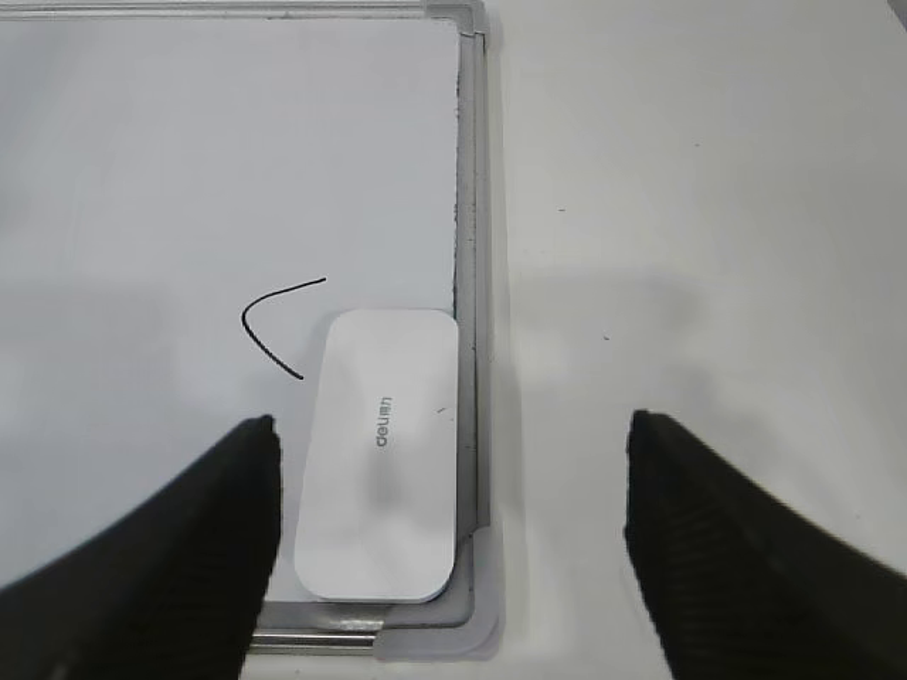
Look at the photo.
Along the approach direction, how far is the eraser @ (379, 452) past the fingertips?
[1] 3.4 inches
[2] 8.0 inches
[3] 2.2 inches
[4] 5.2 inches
[4] 5.2 inches
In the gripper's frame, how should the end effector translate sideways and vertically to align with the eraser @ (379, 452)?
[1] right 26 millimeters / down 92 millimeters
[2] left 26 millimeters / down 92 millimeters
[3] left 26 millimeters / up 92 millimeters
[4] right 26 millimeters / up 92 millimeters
[2] left 26 millimeters / down 92 millimeters
